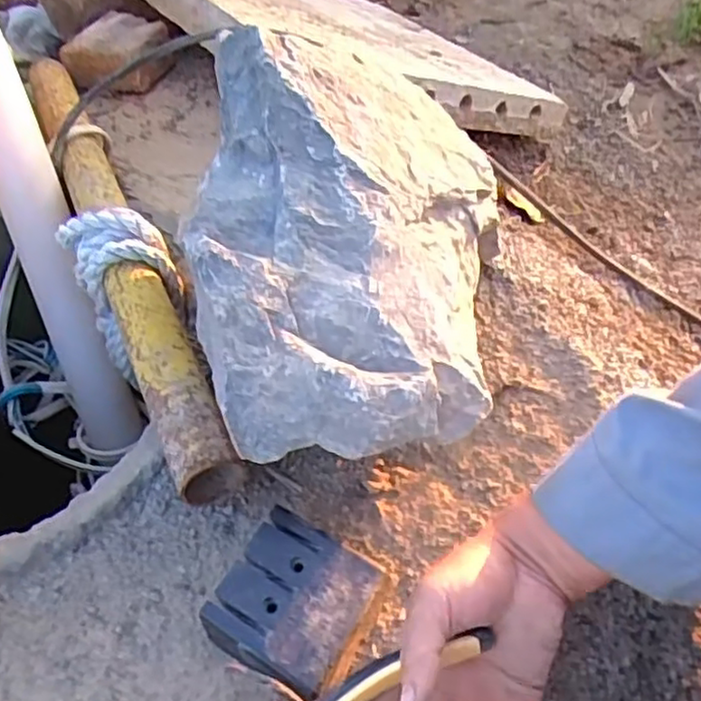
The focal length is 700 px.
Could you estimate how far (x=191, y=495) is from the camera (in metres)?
0.502

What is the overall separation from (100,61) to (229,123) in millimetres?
533

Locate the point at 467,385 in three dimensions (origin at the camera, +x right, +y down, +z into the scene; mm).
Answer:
(77, 23, 462)

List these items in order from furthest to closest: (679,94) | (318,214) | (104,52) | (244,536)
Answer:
(679,94), (104,52), (244,536), (318,214)

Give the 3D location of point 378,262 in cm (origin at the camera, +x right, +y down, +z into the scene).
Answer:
(1.8, -5.8, 46.1)

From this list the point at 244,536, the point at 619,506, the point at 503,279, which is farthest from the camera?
the point at 503,279

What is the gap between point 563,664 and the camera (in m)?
0.453

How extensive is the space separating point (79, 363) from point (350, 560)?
0.440 meters

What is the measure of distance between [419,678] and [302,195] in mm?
293

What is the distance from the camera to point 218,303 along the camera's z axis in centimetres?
41.8

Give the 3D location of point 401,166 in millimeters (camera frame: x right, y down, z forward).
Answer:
(36, -132, 505)

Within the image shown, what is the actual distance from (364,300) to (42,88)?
0.624 meters

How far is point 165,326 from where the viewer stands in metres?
0.574

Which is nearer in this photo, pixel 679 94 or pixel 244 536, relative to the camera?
pixel 244 536

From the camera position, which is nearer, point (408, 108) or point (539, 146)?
point (408, 108)

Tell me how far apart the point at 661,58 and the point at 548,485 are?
131.5 centimetres

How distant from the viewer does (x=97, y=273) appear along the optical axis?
0.623 meters

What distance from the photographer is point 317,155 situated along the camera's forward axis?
46.7 centimetres

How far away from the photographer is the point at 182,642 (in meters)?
0.466

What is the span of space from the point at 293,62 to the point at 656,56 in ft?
4.055

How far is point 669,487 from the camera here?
0.359 m

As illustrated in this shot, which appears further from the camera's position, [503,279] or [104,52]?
[104,52]

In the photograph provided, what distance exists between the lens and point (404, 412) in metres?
0.433
